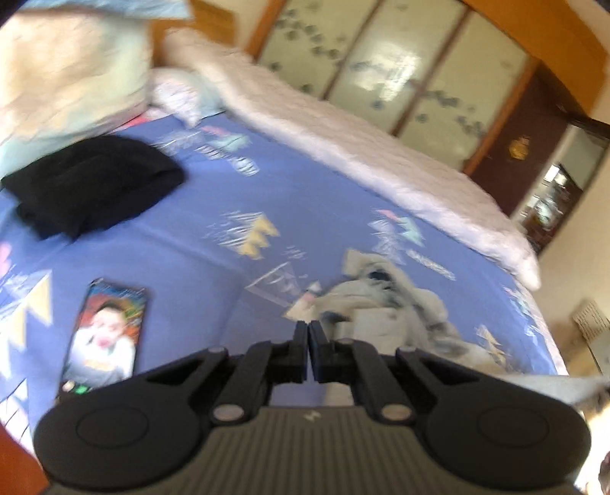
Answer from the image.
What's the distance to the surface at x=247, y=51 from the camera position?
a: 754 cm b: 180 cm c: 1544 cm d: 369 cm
b
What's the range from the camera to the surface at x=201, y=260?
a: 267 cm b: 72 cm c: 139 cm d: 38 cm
d
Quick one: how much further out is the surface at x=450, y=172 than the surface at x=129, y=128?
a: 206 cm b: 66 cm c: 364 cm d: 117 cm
b
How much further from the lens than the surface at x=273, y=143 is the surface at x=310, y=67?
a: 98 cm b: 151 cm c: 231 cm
a
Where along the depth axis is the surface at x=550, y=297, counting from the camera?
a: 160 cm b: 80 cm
a
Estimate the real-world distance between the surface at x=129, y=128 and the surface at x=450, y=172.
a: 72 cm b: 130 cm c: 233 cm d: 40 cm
b
